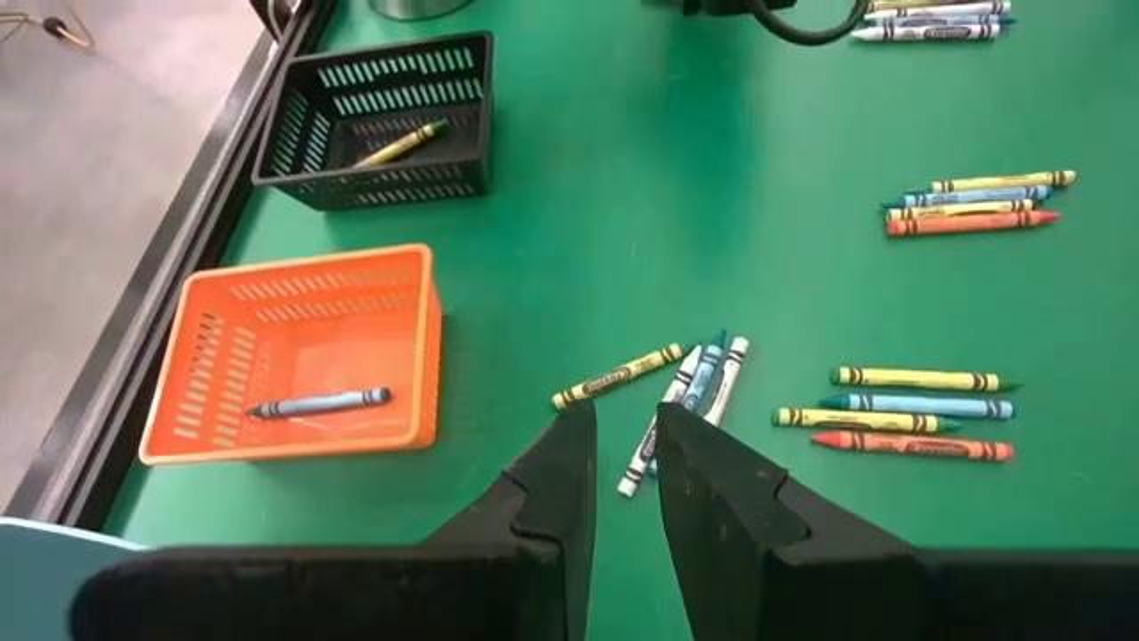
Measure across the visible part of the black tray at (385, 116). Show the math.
True span ≈ 11.5 cm
Opposite edges: (366, 50), (381, 206)
Span in pixels = √((381 − 366)² + (206 − 50)²) = 157 px
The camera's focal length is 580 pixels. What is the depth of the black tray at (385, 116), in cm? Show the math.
Depth = focal length × true span / span in pixels = 580 × 11.5 / 157 = 42.5 cm
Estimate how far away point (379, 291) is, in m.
0.353
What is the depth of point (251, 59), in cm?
190.8
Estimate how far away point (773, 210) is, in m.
0.363
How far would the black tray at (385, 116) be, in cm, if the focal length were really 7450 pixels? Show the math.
Depth = focal length × true span / span in pixels = 7450 × 11.5 / 157 = 545.7 cm
